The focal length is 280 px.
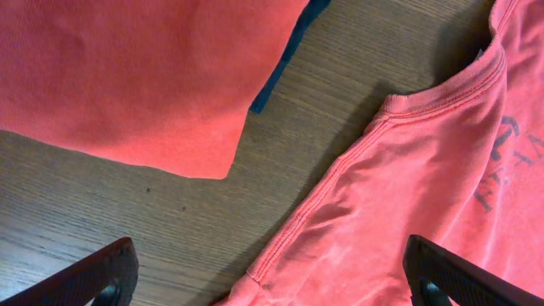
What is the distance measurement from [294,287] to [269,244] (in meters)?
0.039

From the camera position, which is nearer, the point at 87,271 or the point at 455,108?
the point at 87,271

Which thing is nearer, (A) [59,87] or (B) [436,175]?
(A) [59,87]

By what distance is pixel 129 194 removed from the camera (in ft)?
0.675

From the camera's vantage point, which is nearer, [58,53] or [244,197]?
[58,53]

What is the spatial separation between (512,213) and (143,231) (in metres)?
0.302

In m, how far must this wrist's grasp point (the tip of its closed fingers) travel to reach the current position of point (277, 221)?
0.122

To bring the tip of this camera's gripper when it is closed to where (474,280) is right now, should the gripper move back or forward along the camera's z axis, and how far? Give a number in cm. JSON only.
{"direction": "back", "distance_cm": 3.1}

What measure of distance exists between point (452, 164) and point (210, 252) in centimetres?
20.4

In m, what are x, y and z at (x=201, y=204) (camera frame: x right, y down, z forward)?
(-0.054, 0.039, 0.211)

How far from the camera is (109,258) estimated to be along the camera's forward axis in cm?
7.9

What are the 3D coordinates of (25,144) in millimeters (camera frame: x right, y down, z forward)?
(-180, -6, 198)

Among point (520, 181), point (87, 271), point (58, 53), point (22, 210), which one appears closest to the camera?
point (87, 271)

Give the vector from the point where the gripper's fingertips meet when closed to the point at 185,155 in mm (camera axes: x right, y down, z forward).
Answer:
(-47, -32, 56)

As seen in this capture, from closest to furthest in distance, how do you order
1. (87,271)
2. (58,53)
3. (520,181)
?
(87,271) → (58,53) → (520,181)

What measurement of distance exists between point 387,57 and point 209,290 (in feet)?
0.754

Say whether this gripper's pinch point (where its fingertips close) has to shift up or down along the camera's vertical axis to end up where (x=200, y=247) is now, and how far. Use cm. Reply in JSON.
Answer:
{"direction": "down", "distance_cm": 3.9}

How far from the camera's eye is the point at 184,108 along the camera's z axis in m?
0.140

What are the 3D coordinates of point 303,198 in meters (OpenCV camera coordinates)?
(0.024, 0.035, 0.217)

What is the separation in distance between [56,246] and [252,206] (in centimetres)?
14.8

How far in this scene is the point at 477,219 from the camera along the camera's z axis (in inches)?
8.97

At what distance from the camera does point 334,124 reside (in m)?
0.216

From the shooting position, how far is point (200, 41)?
130 mm

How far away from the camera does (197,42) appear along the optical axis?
0.130m

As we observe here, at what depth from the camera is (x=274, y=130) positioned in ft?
0.697

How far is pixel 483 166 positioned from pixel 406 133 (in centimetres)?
6.4

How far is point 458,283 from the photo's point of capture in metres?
0.069
